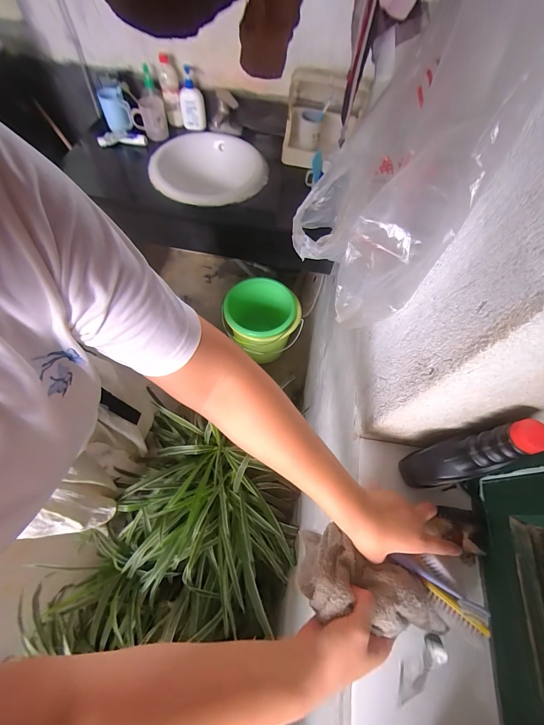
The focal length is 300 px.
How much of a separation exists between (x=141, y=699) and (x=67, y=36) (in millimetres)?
1719

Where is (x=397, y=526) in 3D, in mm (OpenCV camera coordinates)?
(146, 191, 350)

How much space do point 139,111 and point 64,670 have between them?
1409 mm

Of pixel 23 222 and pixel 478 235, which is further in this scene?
pixel 478 235

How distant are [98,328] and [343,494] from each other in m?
0.296

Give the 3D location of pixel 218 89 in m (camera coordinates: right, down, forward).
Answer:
(-0.202, -1.024, 1.127)

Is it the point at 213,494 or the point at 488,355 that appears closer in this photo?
the point at 488,355

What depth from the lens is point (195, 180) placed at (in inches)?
46.27

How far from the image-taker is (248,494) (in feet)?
2.966

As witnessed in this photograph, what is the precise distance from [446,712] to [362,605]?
177mm

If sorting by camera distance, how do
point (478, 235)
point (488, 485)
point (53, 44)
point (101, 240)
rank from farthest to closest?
1. point (53, 44)
2. point (488, 485)
3. point (478, 235)
4. point (101, 240)

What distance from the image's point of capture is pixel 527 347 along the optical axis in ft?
0.721

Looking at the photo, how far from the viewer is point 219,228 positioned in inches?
39.84

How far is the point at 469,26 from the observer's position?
9.04 inches

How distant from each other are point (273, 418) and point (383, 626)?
0.257 metres

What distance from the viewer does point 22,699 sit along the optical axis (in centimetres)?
23.0

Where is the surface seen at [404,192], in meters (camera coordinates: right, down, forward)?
(0.127, -0.164, 0.290)

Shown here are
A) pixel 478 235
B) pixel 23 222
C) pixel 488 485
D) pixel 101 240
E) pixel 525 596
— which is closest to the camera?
pixel 23 222

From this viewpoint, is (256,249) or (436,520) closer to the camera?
(436,520)

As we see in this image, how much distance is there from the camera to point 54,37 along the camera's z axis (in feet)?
3.427

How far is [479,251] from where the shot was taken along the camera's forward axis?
25.8 centimetres

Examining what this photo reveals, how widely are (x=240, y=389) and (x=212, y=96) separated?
4.116 ft

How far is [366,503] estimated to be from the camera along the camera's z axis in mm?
345
